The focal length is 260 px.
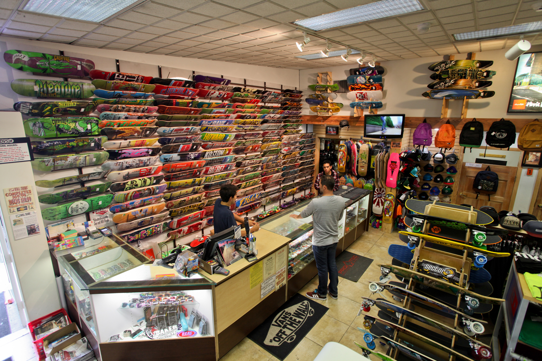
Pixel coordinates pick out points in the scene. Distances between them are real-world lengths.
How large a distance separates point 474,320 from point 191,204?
14.3 feet

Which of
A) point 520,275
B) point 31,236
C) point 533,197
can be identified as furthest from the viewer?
point 533,197

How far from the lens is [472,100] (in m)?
5.66

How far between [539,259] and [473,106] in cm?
408

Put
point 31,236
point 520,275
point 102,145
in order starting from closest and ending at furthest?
point 520,275, point 31,236, point 102,145

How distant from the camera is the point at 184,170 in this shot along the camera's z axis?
4809 millimetres

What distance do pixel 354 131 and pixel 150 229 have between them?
5.98m

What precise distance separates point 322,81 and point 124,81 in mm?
5615

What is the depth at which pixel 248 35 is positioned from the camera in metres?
3.83

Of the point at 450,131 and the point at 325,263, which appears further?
the point at 450,131

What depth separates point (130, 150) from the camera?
4043 millimetres

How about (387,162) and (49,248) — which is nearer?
(49,248)

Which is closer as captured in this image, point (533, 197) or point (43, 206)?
point (43, 206)

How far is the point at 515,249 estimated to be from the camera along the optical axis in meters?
3.49

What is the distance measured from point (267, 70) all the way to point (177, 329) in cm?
624

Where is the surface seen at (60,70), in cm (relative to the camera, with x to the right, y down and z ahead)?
(-273, -143, 336)

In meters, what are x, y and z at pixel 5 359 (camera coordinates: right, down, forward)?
(-3.05, 2.06, 2.97)

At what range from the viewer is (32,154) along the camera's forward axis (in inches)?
126

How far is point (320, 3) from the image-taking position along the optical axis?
2.76 meters

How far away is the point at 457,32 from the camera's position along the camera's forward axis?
154 inches

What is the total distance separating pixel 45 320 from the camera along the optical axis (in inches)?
129

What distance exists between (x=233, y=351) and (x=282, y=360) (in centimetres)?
59

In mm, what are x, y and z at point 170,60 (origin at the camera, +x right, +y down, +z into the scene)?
(-1843, -2209, 4746)
